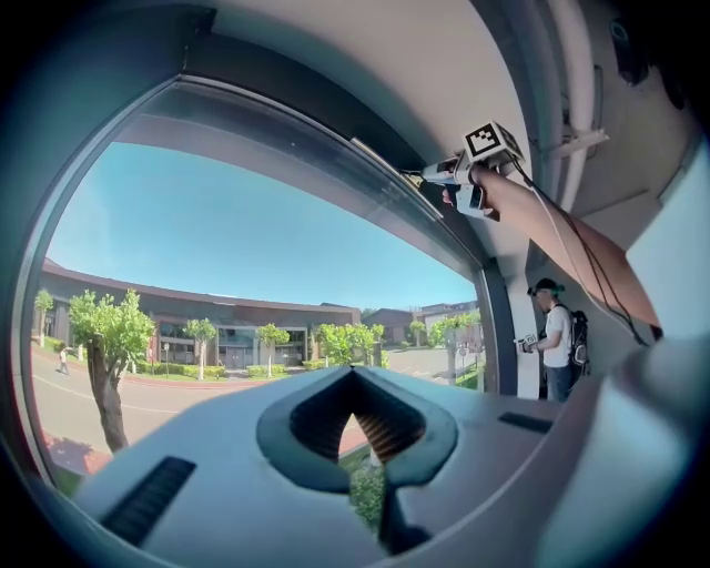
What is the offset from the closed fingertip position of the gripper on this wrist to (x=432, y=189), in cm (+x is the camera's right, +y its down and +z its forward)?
(24.3, -35.4, 34.2)

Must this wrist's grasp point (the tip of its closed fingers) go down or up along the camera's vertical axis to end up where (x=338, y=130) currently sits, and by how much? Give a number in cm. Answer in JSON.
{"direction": "up", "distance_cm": 36.7}

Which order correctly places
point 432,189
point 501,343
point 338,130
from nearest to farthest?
point 338,130 < point 432,189 < point 501,343

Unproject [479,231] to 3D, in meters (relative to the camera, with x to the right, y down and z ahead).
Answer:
(0.655, -0.275, 0.711)

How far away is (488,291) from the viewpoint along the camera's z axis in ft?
3.292

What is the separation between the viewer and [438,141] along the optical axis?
317 millimetres

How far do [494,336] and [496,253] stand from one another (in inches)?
23.13

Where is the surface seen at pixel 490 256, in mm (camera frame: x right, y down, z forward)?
(1023, -207, 1013)

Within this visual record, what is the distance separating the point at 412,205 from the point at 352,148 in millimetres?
273

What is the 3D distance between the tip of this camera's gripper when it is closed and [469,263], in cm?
116.7

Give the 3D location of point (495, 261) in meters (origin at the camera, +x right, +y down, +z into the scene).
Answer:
(1.077, -0.178, 1.022)

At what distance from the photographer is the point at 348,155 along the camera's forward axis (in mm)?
325

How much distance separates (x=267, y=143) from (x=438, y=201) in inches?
20.92

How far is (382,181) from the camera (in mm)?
402

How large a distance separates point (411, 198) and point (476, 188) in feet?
0.868

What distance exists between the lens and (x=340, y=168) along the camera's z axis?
375mm

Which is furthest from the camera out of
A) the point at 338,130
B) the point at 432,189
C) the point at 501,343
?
the point at 501,343

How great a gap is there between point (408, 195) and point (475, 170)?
0.266 meters

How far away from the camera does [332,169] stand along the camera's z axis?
1.269ft

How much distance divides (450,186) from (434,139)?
16.1 cm

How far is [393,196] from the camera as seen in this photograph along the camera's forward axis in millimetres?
462

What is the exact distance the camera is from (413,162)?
0.373m

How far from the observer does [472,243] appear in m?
0.761

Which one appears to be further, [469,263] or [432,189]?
[469,263]

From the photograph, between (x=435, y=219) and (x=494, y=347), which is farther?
(x=494, y=347)
